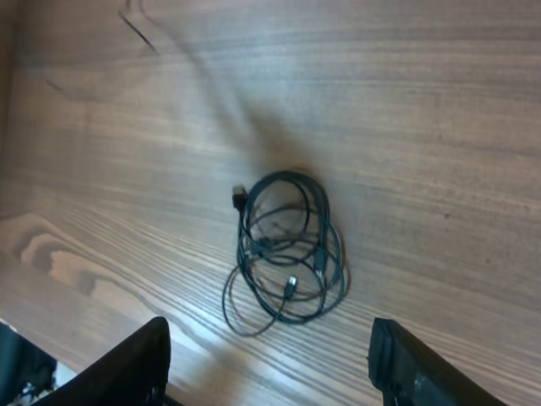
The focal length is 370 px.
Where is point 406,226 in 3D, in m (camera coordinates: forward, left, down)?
(0.372, -0.140, 0.024)

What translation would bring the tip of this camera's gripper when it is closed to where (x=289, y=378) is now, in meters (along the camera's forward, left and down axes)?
(0.340, -0.021, 0.175)

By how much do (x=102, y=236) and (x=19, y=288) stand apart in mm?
269

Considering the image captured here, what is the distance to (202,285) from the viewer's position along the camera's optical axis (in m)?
0.498

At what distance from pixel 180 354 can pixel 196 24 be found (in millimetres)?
462

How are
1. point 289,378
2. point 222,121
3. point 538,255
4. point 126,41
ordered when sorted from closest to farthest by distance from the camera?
point 538,255, point 289,378, point 222,121, point 126,41

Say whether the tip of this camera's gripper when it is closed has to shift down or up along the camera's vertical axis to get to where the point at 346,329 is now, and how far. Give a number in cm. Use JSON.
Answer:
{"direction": "down", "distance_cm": 10.5}

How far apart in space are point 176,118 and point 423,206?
13.79 inches

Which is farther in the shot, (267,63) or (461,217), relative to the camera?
(267,63)

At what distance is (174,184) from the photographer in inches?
20.57

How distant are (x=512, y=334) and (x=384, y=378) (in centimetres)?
31.7

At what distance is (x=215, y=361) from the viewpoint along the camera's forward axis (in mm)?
486

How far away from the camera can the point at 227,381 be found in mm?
478

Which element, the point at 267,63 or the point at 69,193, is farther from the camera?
the point at 69,193

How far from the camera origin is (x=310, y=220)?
1.384 feet

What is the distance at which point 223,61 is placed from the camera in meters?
0.483

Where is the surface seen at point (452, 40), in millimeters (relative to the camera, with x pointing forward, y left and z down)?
(352, -178, -159)

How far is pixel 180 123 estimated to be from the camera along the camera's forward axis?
51.7cm

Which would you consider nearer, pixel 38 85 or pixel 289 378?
pixel 289 378

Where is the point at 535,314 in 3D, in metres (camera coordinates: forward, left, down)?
(0.319, -0.236, 0.099)

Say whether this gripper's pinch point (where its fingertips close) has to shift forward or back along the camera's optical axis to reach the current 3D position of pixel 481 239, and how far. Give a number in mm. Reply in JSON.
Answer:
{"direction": "forward", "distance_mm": 245}

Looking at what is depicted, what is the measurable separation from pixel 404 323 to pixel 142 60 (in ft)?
1.670

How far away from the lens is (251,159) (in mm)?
461

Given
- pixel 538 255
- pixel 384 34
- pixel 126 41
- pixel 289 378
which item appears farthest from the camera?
pixel 126 41

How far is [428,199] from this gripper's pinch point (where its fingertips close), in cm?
31.2

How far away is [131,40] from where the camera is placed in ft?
1.864

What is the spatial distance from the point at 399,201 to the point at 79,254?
52.9cm
